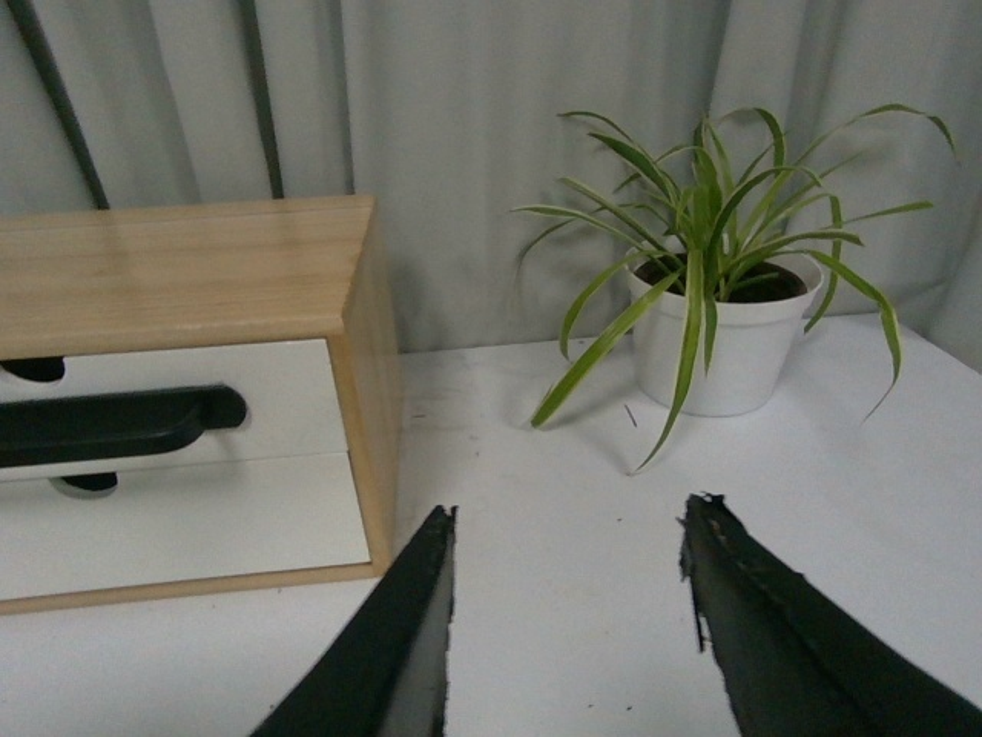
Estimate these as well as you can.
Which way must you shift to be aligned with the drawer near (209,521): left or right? Left for the drawer near (209,521).
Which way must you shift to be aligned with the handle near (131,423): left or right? Left for the handle near (131,423).
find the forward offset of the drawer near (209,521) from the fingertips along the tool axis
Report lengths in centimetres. 22.1 centimetres.
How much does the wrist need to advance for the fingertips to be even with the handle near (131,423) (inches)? Still 7.6 inches.
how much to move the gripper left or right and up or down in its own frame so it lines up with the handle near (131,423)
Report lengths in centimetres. It's 20.2 centimetres to the left and 11.5 centimetres down.
